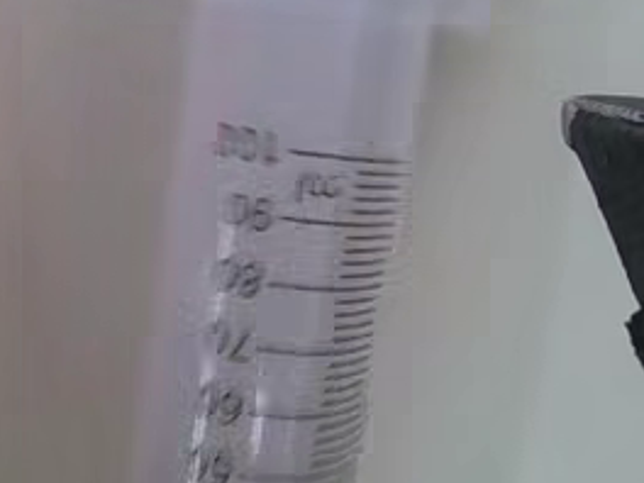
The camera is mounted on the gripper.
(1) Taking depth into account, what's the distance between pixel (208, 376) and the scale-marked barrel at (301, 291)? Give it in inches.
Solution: 0.5
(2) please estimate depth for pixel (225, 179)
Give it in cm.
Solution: 10.3
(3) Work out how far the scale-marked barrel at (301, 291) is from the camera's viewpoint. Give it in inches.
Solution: 4.0
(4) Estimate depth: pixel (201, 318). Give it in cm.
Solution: 9.9
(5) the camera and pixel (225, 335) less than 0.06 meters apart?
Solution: No
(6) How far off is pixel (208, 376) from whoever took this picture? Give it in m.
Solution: 0.099
